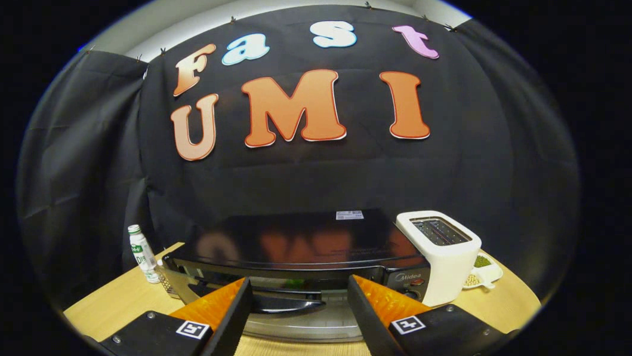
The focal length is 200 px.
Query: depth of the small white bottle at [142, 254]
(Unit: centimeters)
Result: 29.6 centimeters, roughly.
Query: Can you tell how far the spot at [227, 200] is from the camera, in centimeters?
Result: Looks like 66.7 centimeters.
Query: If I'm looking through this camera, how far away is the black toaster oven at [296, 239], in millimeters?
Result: 235 millimeters or so.
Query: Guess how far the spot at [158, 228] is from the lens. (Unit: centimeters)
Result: Roughly 71.5 centimeters from the viewpoint.
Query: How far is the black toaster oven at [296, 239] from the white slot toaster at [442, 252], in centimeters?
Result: Approximately 20.7 centimeters.
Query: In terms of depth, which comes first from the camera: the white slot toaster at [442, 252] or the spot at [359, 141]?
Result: That's the white slot toaster at [442, 252].
